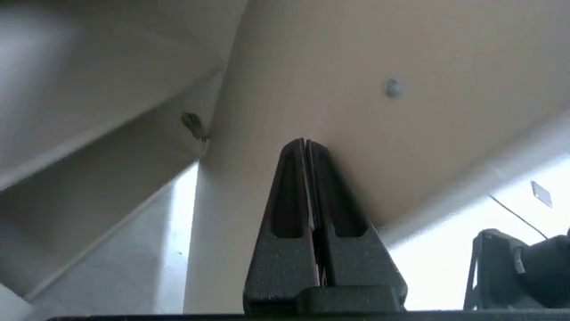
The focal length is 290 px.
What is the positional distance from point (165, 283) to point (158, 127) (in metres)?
0.338

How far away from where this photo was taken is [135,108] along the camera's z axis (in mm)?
339

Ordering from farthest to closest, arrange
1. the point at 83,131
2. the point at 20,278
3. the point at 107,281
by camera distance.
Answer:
the point at 107,281 → the point at 20,278 → the point at 83,131

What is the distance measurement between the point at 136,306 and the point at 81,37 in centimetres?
50.1

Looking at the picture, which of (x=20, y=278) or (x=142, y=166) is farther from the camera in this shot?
(x=142, y=166)

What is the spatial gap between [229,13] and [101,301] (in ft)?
1.891

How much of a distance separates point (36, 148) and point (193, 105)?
1.046ft

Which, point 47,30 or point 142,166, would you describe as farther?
point 142,166

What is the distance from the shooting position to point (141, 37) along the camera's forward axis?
0.425m

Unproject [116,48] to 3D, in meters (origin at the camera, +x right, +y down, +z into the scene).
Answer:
(-0.228, -0.154, 0.388)

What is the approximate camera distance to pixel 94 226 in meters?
0.495

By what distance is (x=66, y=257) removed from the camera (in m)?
0.455

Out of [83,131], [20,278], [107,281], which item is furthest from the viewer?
[107,281]

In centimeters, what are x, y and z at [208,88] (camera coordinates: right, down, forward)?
(-13.6, -13.3, 51.7)

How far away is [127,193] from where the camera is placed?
0.545 metres

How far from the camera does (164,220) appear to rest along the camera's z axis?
681mm

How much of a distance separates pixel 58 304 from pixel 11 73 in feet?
1.431

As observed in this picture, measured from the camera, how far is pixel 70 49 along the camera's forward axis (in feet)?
1.153

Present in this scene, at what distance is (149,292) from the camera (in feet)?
1.981

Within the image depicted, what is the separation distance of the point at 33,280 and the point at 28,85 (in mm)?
301

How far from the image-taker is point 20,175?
0.242 m

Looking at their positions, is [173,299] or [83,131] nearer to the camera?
[83,131]

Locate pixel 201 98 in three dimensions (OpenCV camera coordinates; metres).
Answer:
(-0.154, -0.120, 0.536)
